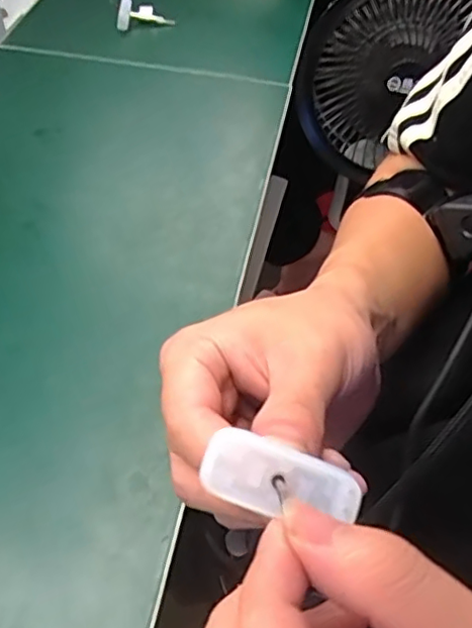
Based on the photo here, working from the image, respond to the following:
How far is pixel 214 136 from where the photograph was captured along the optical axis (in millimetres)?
509

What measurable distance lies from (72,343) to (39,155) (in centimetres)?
18.9

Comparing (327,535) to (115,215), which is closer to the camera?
(327,535)

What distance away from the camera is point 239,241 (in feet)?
1.403

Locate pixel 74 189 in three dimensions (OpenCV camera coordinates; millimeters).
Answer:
(-126, -98, 457)

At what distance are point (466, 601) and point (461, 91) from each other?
0.966 feet

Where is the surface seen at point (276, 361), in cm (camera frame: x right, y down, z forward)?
(1.4, 1.7, 22.1)

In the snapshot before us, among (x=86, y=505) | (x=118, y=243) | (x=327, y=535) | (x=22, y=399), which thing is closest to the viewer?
(x=327, y=535)

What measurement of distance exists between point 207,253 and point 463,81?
0.188m

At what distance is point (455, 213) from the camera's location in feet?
1.133

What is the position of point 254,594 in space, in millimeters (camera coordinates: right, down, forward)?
(4, 62, 137)

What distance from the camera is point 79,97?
53.6 centimetres

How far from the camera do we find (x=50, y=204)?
0.446 meters

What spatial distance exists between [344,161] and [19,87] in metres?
0.346

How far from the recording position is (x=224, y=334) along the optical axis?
0.233 meters

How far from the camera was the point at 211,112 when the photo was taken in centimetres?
53.1

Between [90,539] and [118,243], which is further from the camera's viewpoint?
[118,243]

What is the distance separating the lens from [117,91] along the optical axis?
1.777 feet

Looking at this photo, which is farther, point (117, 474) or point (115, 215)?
point (115, 215)

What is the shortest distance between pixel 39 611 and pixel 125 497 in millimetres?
66

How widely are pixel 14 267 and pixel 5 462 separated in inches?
5.71

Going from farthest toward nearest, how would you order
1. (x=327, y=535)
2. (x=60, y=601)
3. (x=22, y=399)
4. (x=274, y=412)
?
(x=22, y=399)
(x=60, y=601)
(x=274, y=412)
(x=327, y=535)

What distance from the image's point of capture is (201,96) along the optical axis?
542 millimetres
